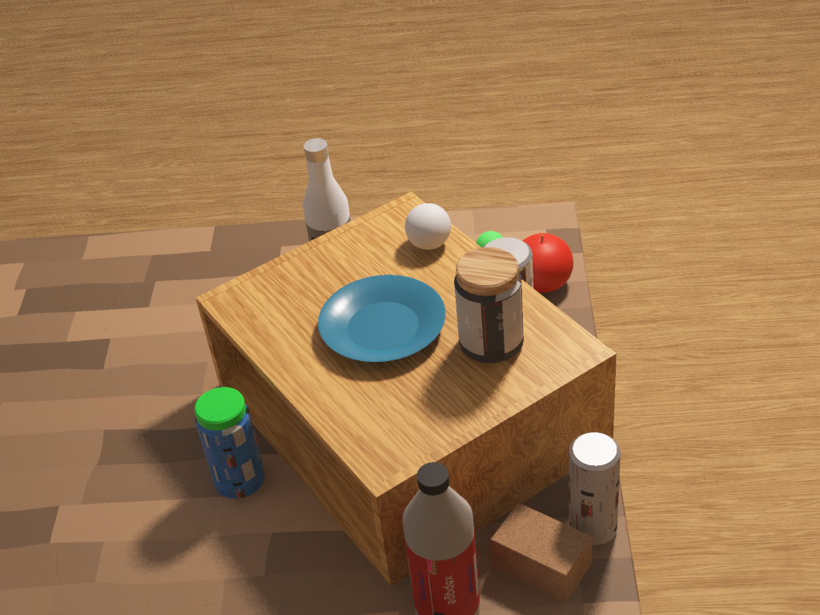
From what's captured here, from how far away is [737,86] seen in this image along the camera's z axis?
3246 mm

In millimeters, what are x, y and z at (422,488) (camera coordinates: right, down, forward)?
(12, 171, 1149)

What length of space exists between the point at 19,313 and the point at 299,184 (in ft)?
4.70

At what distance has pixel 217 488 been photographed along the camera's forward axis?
4.692 ft

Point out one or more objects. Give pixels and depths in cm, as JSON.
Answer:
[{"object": "bottle", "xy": [441, 547], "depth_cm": 117.1}, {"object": "jar", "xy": [489, 304], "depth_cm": 128.2}]

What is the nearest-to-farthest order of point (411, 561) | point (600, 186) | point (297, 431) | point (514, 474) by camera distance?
1. point (411, 561)
2. point (514, 474)
3. point (297, 431)
4. point (600, 186)

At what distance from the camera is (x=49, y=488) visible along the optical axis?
4.822 feet

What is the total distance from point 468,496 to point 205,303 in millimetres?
402

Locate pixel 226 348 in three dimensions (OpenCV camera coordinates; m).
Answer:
(-0.231, 0.052, 1.531)

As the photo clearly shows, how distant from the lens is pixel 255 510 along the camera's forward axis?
1.42m

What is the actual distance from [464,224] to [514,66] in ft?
5.72

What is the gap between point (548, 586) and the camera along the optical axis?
1.29 meters

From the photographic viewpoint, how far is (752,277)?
8.799 ft

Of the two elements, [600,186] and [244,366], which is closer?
[244,366]

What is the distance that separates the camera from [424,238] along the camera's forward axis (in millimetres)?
1469

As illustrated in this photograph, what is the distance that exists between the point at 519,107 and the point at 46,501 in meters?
2.09

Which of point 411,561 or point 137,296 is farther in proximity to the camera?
point 137,296

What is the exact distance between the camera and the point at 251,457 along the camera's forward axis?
139.6 cm
